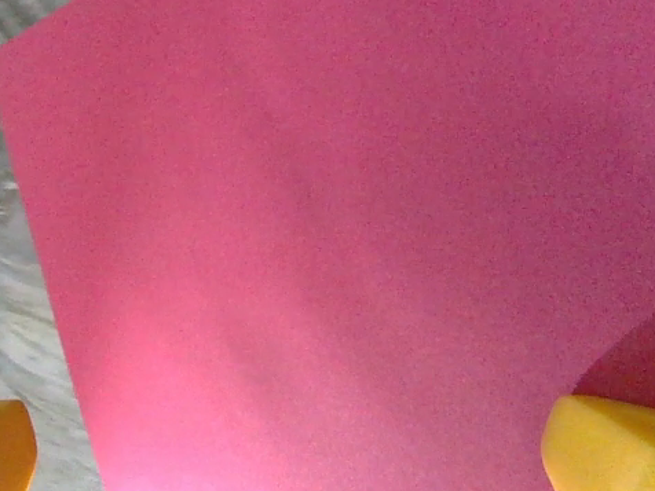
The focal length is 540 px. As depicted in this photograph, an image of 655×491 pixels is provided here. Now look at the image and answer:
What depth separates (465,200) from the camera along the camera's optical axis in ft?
0.31

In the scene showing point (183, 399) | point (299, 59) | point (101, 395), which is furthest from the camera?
point (101, 395)

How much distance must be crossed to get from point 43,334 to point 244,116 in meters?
0.12

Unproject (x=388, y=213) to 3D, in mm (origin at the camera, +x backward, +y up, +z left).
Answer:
(-103, 6, -11)

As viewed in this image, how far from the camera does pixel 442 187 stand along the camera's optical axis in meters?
0.10

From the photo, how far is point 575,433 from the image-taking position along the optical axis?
0.302 ft

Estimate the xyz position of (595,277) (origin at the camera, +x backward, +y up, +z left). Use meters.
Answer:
(-0.087, -0.005, -0.042)

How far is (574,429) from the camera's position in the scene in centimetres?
9.2

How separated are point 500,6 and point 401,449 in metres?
0.09

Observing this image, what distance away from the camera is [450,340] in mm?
103

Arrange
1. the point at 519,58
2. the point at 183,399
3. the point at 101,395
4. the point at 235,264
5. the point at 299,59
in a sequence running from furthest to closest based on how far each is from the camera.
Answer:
the point at 101,395 → the point at 183,399 → the point at 235,264 → the point at 299,59 → the point at 519,58

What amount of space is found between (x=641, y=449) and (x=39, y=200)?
0.538 ft

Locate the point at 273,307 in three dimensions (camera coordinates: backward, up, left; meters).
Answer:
(-0.124, -0.014, 0.013)

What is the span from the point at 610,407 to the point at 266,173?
0.08 meters

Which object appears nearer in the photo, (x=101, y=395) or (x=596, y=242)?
(x=596, y=242)

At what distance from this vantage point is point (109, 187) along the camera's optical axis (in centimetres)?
14.3

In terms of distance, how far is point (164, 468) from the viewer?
0.16 meters

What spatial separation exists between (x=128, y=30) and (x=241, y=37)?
0.04m

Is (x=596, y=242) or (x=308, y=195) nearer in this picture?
(x=596, y=242)

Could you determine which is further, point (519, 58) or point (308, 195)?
point (308, 195)

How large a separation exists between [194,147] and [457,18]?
0.07m

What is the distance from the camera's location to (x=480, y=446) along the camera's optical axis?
4.15 inches

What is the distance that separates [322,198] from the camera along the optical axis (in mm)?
110
